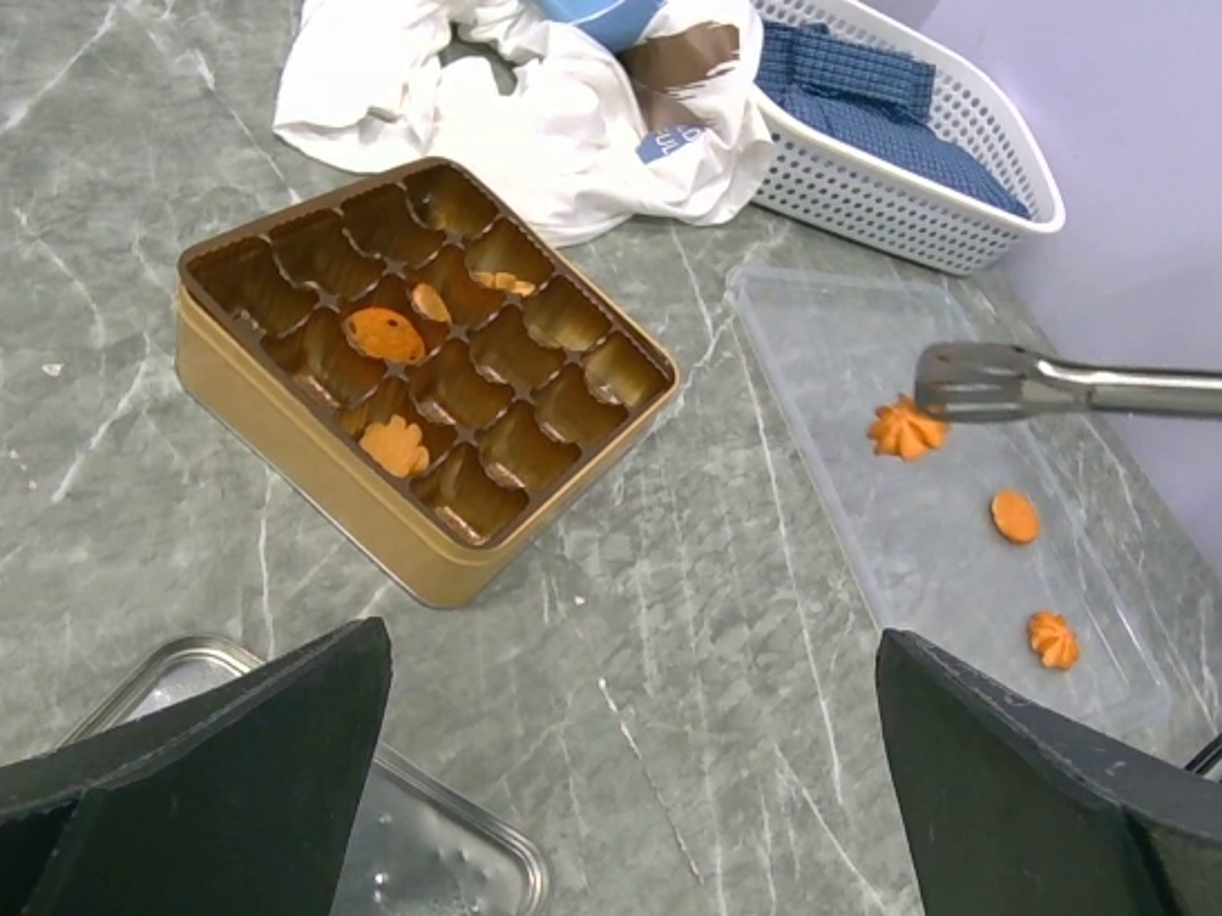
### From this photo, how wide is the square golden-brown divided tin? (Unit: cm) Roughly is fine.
The physical width of the square golden-brown divided tin comes out to 18cm.

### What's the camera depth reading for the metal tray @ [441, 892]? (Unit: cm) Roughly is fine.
Along the camera's viewing axis, the metal tray @ [441, 892] is 35cm out.

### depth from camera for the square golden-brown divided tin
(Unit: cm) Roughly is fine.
The square golden-brown divided tin sits 45cm from the camera.

